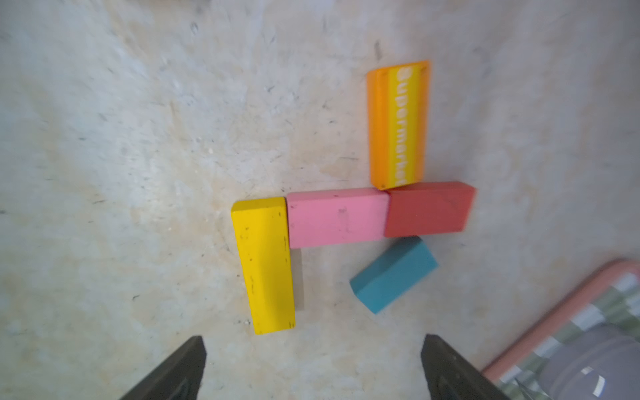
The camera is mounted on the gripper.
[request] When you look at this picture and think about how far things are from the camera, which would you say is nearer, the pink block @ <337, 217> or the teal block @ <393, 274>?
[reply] The pink block, it seems.
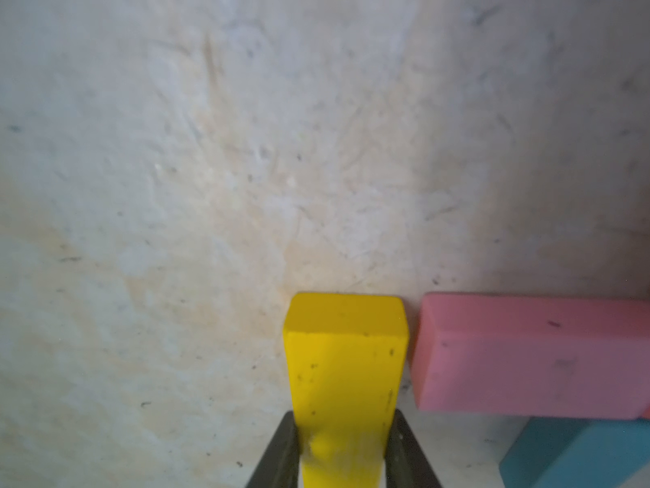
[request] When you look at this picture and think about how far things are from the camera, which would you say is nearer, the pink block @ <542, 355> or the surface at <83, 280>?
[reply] The pink block @ <542, 355>, it seems.
